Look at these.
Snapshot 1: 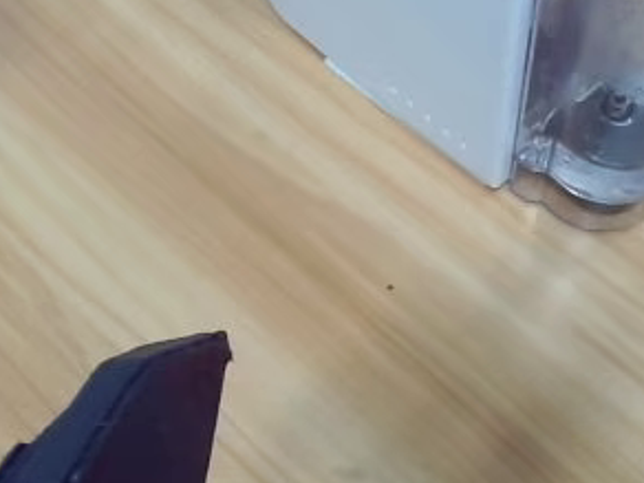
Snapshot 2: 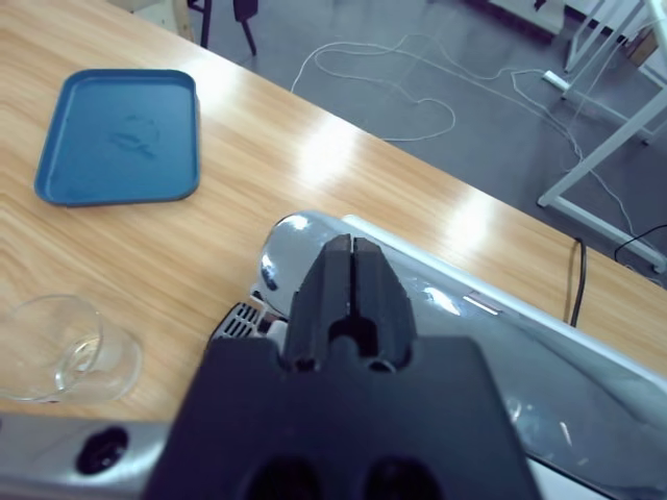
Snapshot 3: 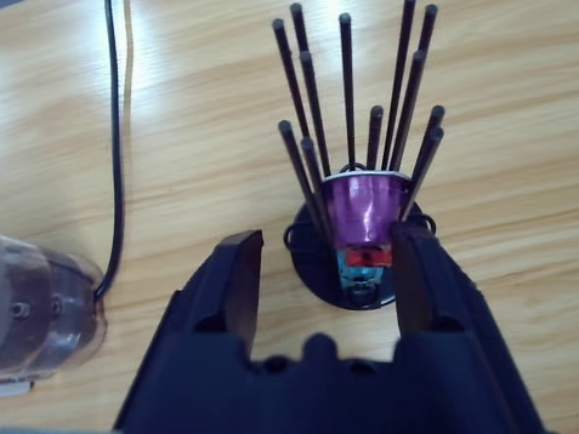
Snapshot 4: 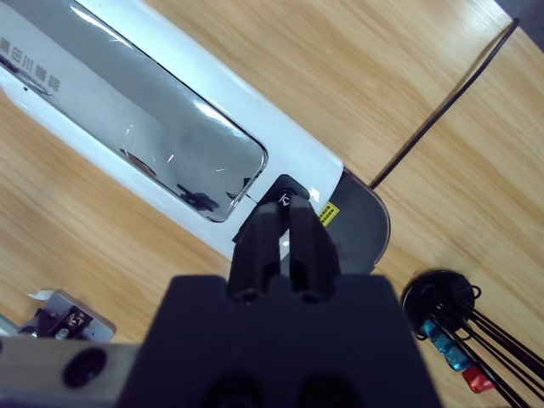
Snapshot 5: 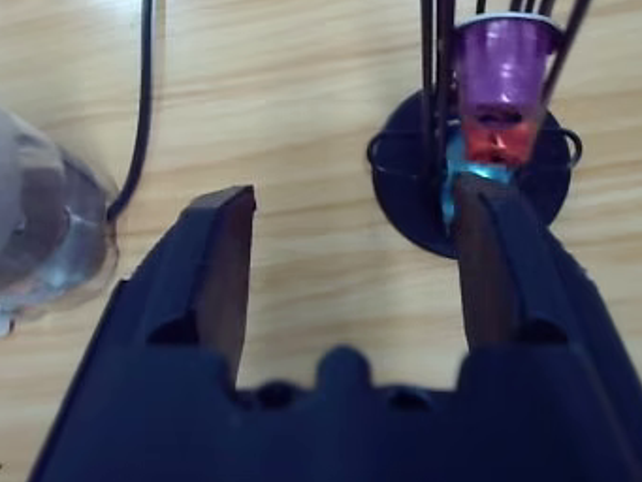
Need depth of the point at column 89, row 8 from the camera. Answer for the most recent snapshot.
It's 39.9 cm away.

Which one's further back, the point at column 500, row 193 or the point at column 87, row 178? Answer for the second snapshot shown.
The point at column 500, row 193, by depth.

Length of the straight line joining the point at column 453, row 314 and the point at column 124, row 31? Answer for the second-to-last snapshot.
roughly 47.4 cm

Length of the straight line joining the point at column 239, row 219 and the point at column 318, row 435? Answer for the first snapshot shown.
Looks like 12.0 cm.

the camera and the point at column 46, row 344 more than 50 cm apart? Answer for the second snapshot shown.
No

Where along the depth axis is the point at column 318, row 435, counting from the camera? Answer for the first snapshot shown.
I'd say 28.8 cm.

